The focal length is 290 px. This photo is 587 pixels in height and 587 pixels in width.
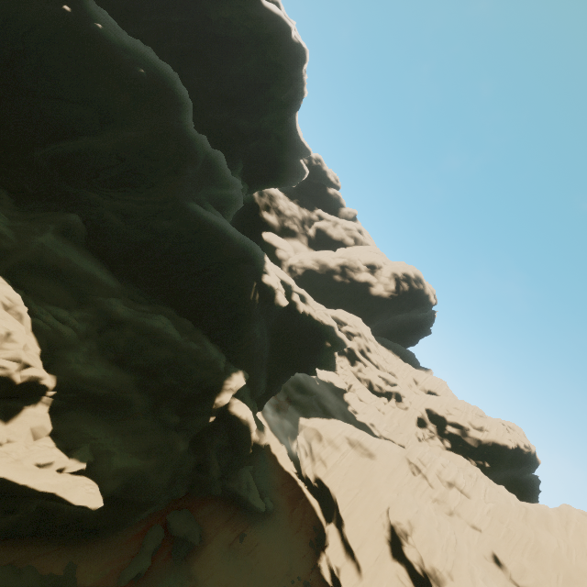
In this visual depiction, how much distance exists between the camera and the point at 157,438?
16.8 metres

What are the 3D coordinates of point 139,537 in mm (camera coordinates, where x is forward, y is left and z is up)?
(18797, 9839, -15596)

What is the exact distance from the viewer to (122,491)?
45.2 feet

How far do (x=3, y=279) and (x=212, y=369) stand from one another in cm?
1334

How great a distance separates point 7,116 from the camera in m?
18.2

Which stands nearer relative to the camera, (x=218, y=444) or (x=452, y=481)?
(x=218, y=444)

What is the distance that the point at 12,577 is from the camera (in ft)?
44.0

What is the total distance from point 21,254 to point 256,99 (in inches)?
1435

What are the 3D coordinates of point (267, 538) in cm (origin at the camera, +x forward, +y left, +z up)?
(2783, 248, -2326)

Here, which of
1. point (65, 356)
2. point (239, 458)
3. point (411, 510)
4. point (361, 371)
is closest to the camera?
point (65, 356)

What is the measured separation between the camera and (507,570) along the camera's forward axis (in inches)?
1046

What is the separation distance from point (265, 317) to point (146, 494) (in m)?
19.1

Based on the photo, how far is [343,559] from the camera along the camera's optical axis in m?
28.7

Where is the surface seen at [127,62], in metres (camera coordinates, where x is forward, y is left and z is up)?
(18.84, 10.69, 14.81)

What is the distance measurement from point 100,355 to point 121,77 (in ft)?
57.6

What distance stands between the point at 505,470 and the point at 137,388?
6264cm

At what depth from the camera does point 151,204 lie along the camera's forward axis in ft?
83.9

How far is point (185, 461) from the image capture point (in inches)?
731

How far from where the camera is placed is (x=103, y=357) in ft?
53.4

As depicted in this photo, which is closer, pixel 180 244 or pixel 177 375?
pixel 177 375

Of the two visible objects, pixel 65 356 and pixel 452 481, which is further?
pixel 452 481

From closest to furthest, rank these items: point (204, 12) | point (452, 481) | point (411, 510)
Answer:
point (411, 510) < point (204, 12) < point (452, 481)

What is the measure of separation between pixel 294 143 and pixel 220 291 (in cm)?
3718
